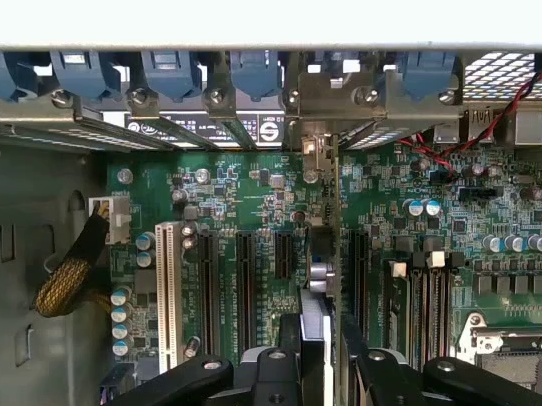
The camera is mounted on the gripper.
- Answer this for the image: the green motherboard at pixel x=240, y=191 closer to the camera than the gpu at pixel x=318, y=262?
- no
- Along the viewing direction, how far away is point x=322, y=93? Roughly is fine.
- 10 cm
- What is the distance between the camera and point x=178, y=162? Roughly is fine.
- 22 cm
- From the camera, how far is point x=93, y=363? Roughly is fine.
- 21 cm
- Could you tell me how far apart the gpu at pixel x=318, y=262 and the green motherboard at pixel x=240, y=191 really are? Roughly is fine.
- 8 cm
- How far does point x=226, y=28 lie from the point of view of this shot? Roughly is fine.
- 6 cm
